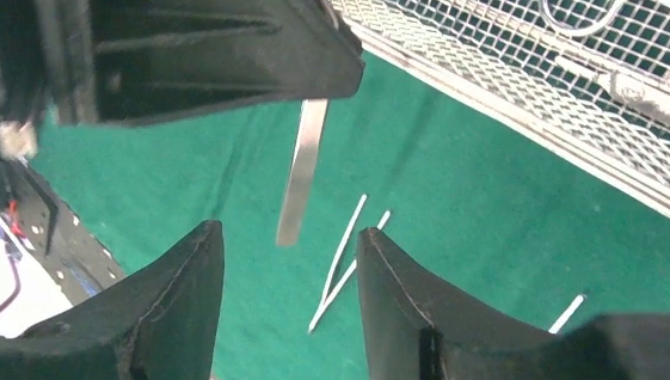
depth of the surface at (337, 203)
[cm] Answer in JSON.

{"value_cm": 29.0}

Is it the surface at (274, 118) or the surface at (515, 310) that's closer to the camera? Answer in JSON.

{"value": "surface at (515, 310)"}

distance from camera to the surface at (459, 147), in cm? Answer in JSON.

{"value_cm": 24.2}

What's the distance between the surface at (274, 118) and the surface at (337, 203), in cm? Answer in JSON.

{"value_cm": 6.4}

